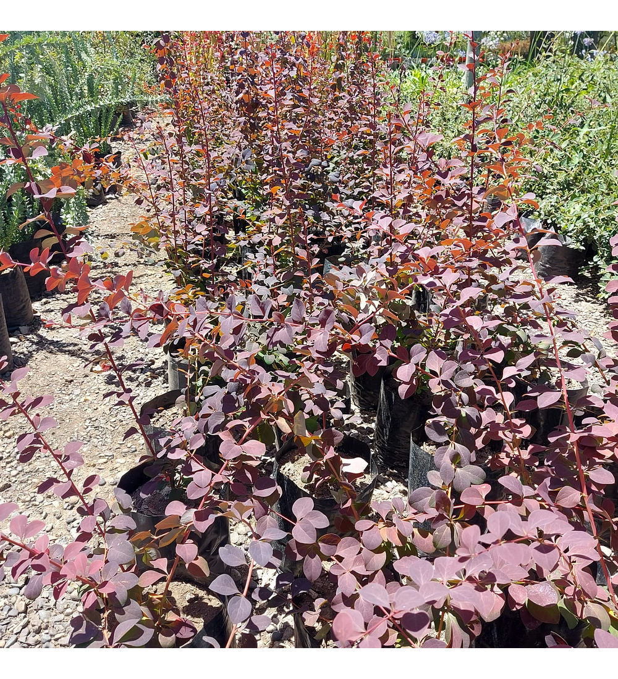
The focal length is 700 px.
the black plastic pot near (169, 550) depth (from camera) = 1.2 m.
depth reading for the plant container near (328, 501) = 1.2 m.
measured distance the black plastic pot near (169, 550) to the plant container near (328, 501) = 0.3 m.
